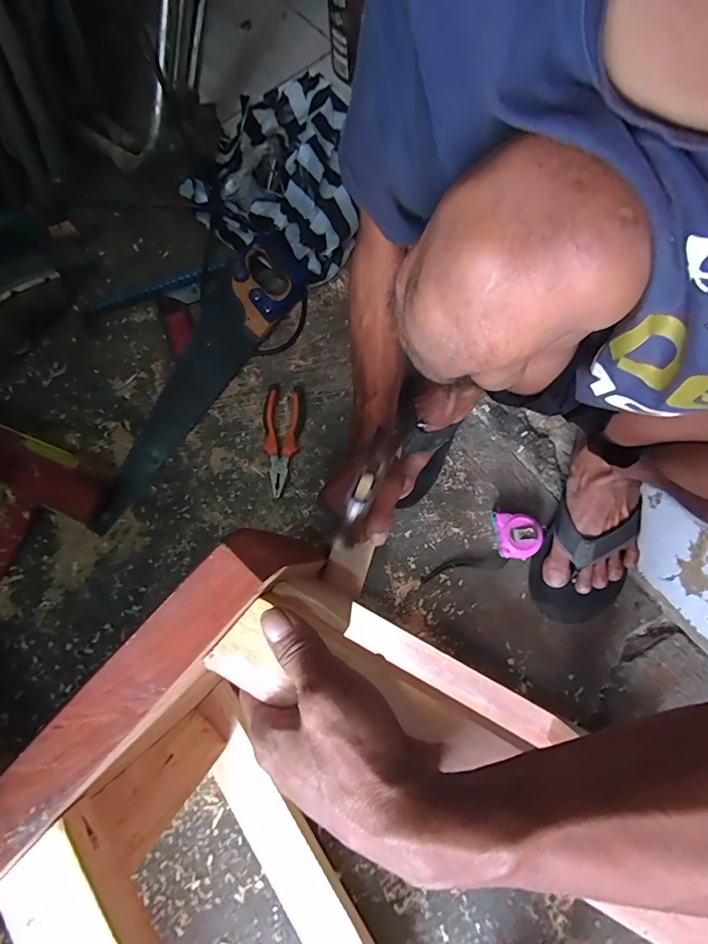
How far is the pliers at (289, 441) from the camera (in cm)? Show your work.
Opposite edges: (278, 384), (278, 499)
Actual size across the view ≈ 16.3 cm
Apparent size = 499 − 384 = 115 px
Focal length ≈ 440 px
Depth = focal length × actual size / apparent size = 440 × 16.3 / 115 = 62.4 cm
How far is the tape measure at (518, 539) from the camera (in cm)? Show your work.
Opposite edges: (495, 536), (543, 536)
Actual size across the view ≈ 6.5 cm
Apparent size = 543 − 495 = 48 px
Depth = focal length × actual size / apparent size = 440 × 6.5 / 48 = 59.6 cm
